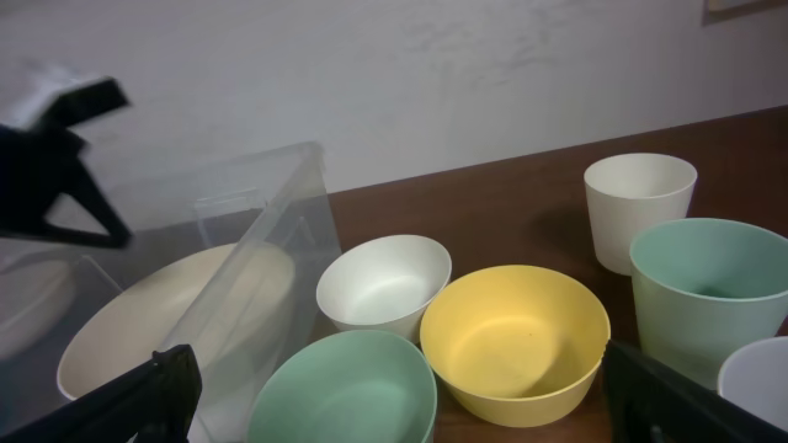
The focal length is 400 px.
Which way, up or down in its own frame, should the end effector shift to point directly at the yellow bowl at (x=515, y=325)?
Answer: Down.
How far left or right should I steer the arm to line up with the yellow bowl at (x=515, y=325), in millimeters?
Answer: 98 mm to the right.
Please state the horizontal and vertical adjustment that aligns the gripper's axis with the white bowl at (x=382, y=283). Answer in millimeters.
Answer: 10 mm to the left / 154 mm down.
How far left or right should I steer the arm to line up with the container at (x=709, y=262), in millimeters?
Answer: 205 mm to the right.
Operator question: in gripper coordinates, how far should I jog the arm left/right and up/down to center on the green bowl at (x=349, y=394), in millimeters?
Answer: 32 mm to the left / 170 mm down.
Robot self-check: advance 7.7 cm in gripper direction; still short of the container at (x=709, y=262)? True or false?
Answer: True.
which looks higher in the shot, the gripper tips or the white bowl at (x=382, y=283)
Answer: The white bowl at (x=382, y=283).
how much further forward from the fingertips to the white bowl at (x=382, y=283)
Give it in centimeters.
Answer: 26.8 cm.
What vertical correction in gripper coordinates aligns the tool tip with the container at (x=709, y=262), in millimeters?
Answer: 60 mm down.
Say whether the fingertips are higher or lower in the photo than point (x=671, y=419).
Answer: Higher.
